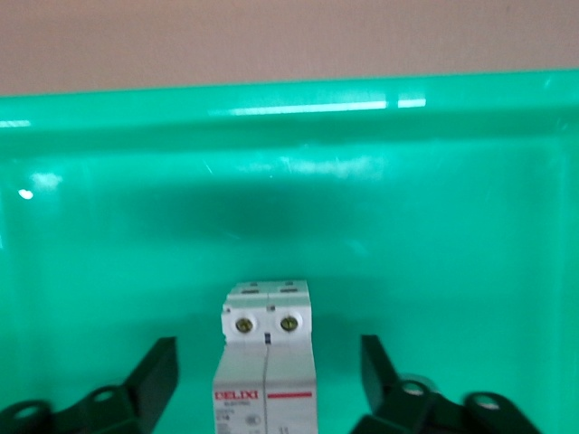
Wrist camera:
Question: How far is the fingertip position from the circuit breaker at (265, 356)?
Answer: Close to 0.032 metres.

